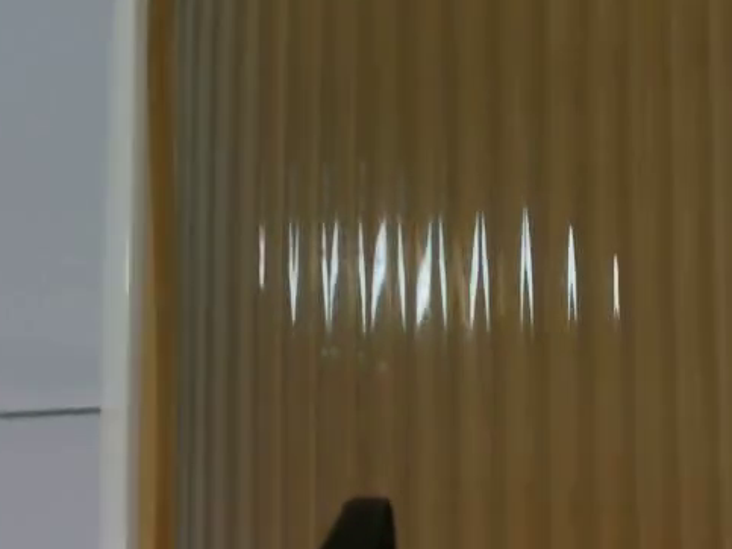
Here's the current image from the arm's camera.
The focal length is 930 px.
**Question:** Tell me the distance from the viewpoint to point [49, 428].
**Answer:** It's roughly 48.7 centimetres from the lens.

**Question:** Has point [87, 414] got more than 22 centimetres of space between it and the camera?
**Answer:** yes

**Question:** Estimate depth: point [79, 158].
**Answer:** Its depth is about 49.0 centimetres.

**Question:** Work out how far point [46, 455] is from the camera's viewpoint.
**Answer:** The depth is 48.7 centimetres.

